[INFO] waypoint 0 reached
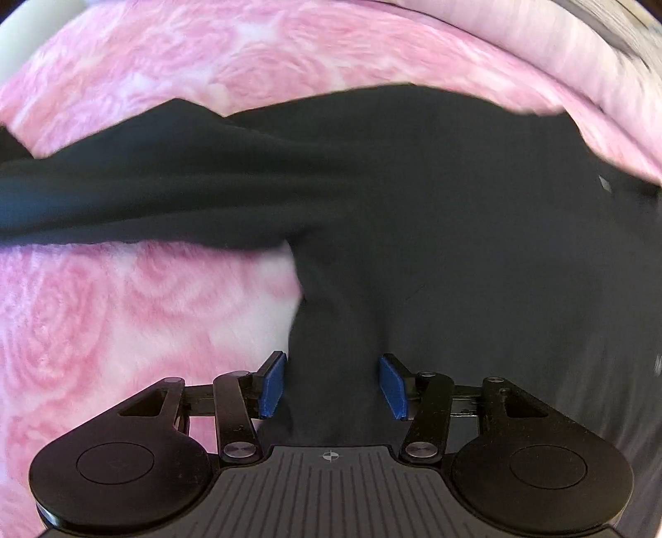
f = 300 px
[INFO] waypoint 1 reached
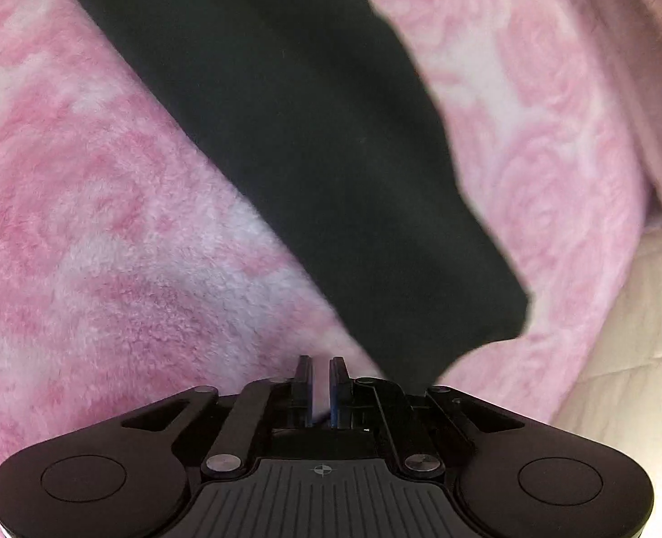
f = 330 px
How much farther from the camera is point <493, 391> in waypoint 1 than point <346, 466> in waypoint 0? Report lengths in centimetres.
18.7
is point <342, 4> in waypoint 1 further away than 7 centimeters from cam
Yep.
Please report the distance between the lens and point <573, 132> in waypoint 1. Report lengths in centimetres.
21.0
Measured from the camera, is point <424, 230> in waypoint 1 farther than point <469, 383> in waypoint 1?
Nope.
